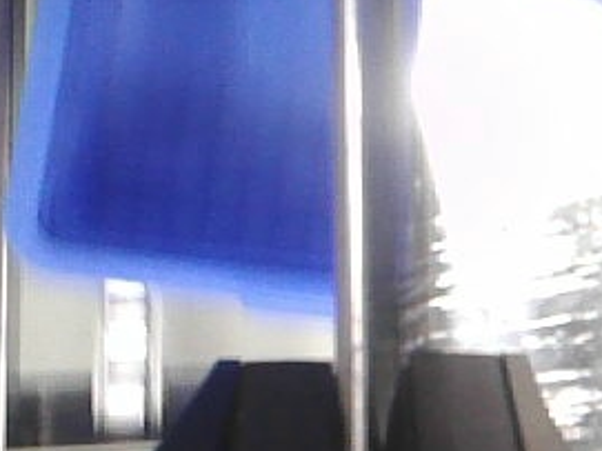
- Estimate the camera's range to the spot at pixel (585,229). Use cm.
= 15.4
- Estimate the camera's range to the spot at pixel (594,54). Use cm.
= 15.4
- Estimate the camera's range to the spot at pixel (400,12). Use cm.
= 14.6
- Estimate the camera's range to the spot at pixel (512,52). Use cm.
= 15.3
- Estimate the camera's range to the spot at pixel (376,138). Use cm.
= 12.3
- Estimate the camera's range to the spot at pixel (383,63). Use cm.
= 12.8
- Compute the depth of the spot at pixel (383,176) in camera coordinates. Use cm.
= 12.4
- Length of the straight line joining the spot at pixel (383,63) and the spot at pixel (594,54)? Use cm.
= 4.2
